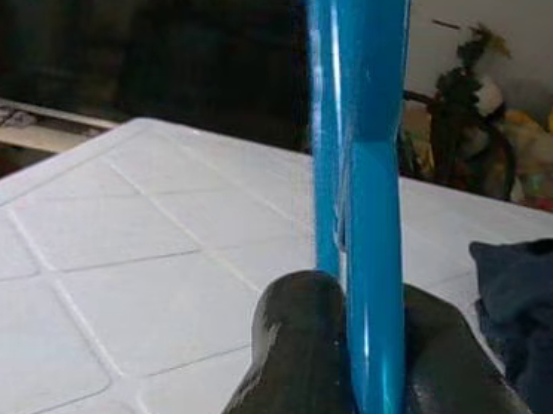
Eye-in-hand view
[request] Say the depth of the point at (88,330). Measure in cm.
[reply] 28.8 cm
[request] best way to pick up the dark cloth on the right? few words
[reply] pinch a raised fold and lift
[request] Depth of the point at (482,411) from the viewer? Measure in cm.
[reply] 5.9 cm
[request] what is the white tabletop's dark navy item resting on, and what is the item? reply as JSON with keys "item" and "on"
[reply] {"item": "dark navy cloth", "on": "white tabletop"}
[request] How far back from the lens is the point at (122,264)? Measure in cm.
[reply] 36.0 cm
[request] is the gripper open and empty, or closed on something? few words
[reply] closed on a blue object
[request] Estimate the camera's range to the blue bar at pixel (361,207). Measure in cm.
[reply] 7.4 cm
